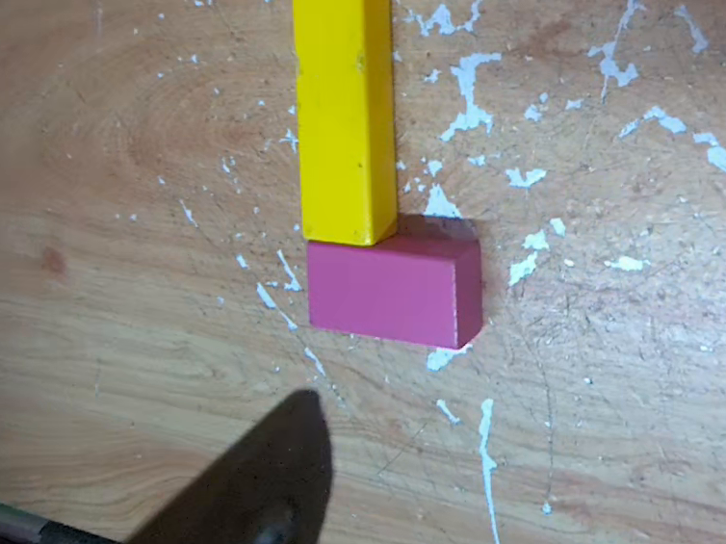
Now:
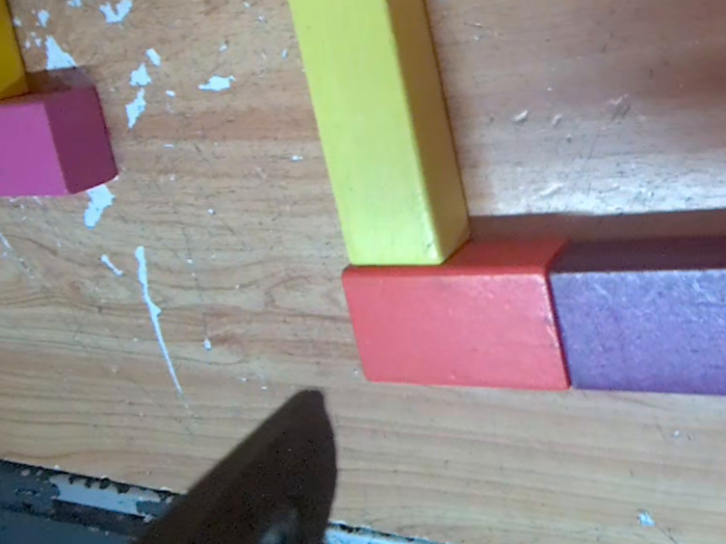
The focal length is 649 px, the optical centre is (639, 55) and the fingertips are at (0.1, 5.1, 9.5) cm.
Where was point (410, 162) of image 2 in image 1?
out of view
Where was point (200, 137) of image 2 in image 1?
[593, 309]
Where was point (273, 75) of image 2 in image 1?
[698, 268]
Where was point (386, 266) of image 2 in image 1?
out of view
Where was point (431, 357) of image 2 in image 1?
out of view
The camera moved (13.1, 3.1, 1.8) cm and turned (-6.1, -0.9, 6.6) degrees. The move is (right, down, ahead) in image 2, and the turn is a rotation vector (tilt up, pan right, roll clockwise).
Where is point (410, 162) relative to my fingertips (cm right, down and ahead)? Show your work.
In image 1: out of view, so can't triangulate
Depth by eye ≈ 15.7 cm
Right of the camera ≈ -5.5 cm
Down from the camera ≈ 2.4 cm
From the fingertips = (right, down, depth) − fingertips = (-5.5, 2.4, 15.7) − (0.1, 5.1, 9.5) = (-5.6, -2.7, 6.2) cm
If I closed now, would that point be between the fingertips? no
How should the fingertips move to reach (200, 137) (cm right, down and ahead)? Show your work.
In image 1: (593, 309)
Lens distortion: small
Corrected for the turn = (593, 309) rotated by (6.1, 0.9, -6.6) degrees = (629, 235)
Shift in x = 629 − 200 = 429 px
Pixels from centre = 629 − 639 = -10 px
Depth = (focal length × move right − pixels from centre × move ahead) / shift = (649 × 13.1 − (-10) × 1.8) / 429 = (8501.9 − (-18)) / 429 = 8519.9 / 429 = 19.9 cm
Right of the camera = (x − centre x) × depth / focal length = (200 − 639) × 19.9 / 649 = -13.5 cm
Down from the camera = (y − centre y) × depth / focal length = (137 − 55) × 19.9 / 649 = 2.5 cm
From the fingertips = (right, down, depth) − fingertips = (-13.5, 2.5, 19.9) − (0.1, 5.1, 9.5) = (-13.6, -2.6, 10.4) cm
If I closed now, would that point be between the fingertips? no
